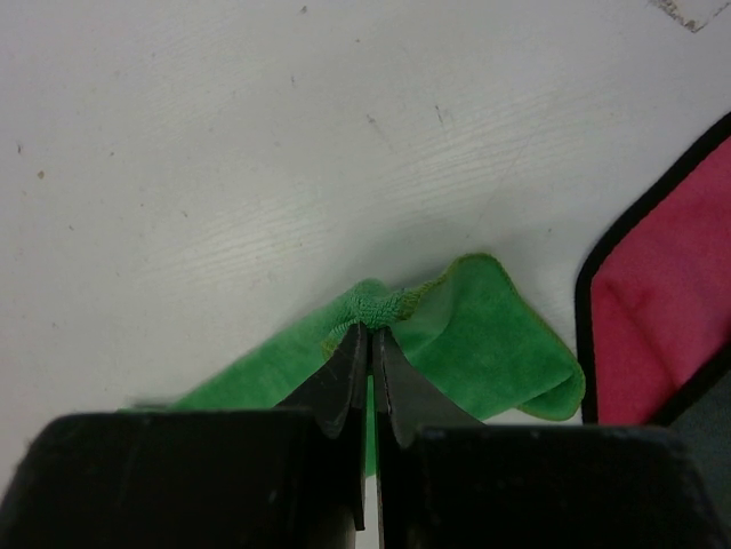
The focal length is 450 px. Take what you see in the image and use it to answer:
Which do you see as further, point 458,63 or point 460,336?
point 460,336

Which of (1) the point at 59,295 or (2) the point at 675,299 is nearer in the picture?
(2) the point at 675,299

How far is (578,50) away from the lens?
0.25 m

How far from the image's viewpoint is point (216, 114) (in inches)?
12.11

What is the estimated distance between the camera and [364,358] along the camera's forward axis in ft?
0.38

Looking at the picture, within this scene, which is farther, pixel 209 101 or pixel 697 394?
pixel 209 101

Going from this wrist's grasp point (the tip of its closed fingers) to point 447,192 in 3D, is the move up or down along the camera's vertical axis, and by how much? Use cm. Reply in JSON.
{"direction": "up", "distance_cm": 7.3}

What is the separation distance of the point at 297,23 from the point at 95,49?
15.7 centimetres

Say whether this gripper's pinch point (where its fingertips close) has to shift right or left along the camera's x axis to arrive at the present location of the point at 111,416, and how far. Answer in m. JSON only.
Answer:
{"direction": "left", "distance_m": 0.019}

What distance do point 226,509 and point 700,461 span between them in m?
0.32

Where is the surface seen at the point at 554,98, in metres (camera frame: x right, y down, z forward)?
(0.104, -0.105, 0.257)

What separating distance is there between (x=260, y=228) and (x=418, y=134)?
0.12 meters

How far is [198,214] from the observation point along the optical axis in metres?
0.33

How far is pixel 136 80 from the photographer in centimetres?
31.7

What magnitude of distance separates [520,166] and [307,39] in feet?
0.51

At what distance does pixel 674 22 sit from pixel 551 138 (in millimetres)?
82

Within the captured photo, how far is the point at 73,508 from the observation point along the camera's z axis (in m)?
0.03

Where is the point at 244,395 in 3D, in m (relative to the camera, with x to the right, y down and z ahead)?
(-0.098, 0.086, 0.340)

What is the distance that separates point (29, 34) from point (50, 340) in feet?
0.79

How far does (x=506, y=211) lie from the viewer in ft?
0.90

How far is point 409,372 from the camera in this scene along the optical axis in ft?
0.33

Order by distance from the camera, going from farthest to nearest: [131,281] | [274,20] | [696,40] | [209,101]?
[131,281] → [209,101] → [274,20] → [696,40]

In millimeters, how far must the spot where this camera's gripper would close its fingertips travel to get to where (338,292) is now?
163

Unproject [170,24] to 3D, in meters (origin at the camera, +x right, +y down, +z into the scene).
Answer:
(-0.139, -0.175, 0.303)

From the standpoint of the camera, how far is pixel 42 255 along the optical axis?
0.37 m

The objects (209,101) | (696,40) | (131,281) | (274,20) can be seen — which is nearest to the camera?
(696,40)

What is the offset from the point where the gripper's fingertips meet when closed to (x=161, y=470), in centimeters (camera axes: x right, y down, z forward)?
(-1.4, -0.5, -11.8)
